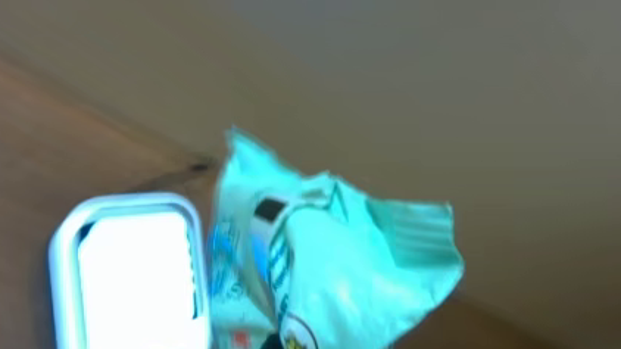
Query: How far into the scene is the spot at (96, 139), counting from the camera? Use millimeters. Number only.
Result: 411
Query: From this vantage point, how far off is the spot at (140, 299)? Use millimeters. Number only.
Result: 294
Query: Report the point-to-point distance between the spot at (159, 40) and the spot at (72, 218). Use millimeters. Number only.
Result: 152
